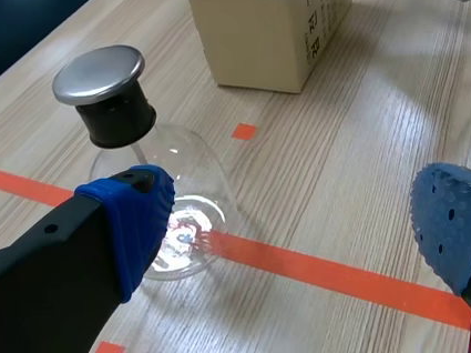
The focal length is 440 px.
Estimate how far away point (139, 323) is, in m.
0.295
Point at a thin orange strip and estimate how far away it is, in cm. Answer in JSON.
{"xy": [421, 301], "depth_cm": 26.4}
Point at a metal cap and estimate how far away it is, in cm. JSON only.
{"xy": [98, 74], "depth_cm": 22.5}
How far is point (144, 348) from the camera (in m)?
0.283
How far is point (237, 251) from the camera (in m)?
0.316
